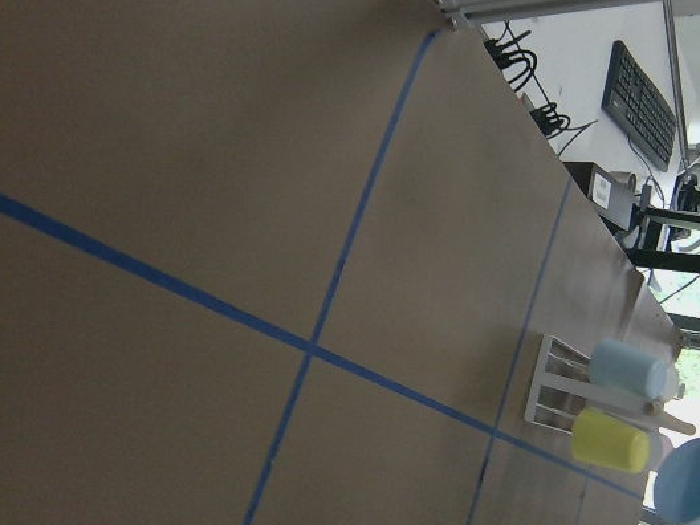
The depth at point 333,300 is 58.9cm.
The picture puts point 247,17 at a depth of 47.6cm.
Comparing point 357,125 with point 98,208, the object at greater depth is point 357,125.
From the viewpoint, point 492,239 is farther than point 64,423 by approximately 37.6cm.
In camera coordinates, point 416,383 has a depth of 70.5cm.
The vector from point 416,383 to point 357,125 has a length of 30.4cm.
